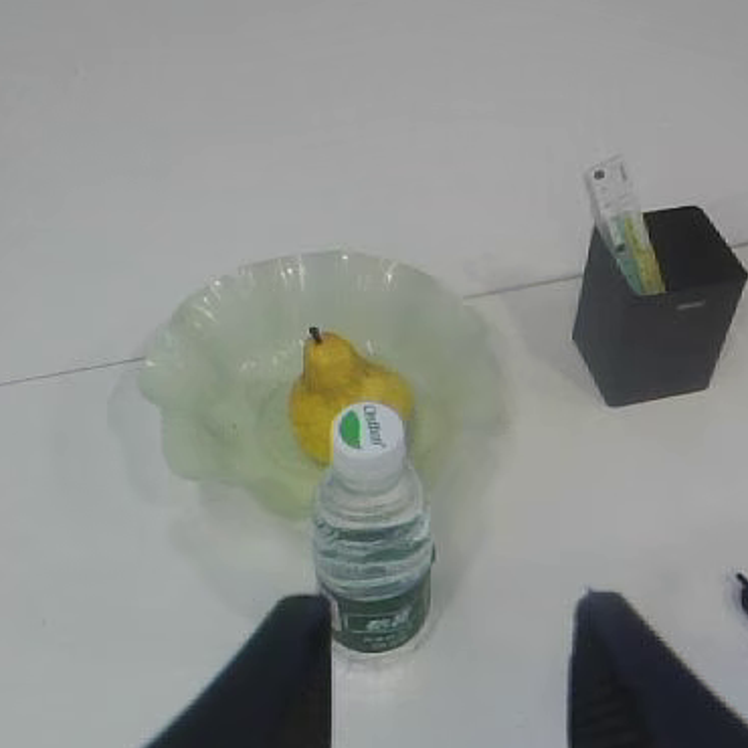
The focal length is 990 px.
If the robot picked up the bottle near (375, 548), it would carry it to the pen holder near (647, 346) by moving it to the right in the frame.
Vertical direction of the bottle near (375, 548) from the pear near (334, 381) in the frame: down
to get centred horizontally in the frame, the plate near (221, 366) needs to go right.
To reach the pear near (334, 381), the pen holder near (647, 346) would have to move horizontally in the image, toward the left.
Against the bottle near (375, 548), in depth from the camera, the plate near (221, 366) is farther.
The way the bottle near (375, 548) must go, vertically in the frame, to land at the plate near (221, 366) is up.
